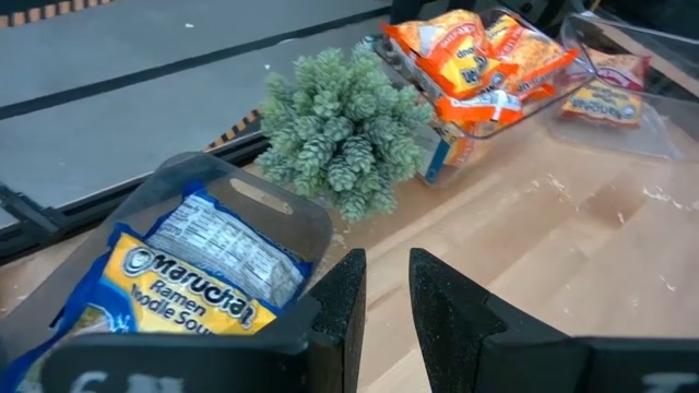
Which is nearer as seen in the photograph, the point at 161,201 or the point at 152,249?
the point at 152,249

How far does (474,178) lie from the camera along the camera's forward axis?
42.8 cm

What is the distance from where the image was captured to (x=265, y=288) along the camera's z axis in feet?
0.904

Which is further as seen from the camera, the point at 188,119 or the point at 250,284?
the point at 188,119

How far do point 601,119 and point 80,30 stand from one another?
2.150 metres

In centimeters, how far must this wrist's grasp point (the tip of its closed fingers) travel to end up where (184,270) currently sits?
18.0

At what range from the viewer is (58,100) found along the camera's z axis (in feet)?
4.680

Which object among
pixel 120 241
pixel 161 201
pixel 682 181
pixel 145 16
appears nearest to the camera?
pixel 120 241

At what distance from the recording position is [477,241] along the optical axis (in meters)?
0.378

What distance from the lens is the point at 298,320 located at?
0.063 m

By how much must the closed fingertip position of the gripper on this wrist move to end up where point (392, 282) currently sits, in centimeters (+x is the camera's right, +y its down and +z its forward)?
(2.8, 5.9, 22.7)

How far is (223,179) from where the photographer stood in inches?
11.51

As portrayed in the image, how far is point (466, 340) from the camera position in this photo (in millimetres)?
63

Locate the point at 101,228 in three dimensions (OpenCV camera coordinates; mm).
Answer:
(-169, 19, 236)

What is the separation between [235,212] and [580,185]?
0.425m

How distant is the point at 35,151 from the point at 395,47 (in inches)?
59.65

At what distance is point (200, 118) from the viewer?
4.955ft

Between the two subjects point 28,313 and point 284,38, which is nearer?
point 28,313

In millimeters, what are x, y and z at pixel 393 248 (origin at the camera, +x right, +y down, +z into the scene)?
(41, 48, 357)

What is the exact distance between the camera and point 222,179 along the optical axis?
0.960 ft

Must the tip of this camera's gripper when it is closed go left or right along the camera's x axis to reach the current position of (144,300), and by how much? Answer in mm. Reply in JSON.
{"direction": "left", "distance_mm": 140}

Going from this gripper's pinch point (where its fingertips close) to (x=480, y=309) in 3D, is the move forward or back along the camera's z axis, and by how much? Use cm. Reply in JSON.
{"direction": "back", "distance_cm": 4.2}

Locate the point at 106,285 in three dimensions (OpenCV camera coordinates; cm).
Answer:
(-16.2, 5.6, 23.0)

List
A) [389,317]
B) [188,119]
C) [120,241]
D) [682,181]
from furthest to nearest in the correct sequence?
[188,119] > [682,181] > [389,317] > [120,241]

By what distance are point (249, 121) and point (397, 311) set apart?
4.582ft

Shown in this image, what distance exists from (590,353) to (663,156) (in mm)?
631

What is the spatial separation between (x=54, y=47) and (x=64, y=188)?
81.7cm
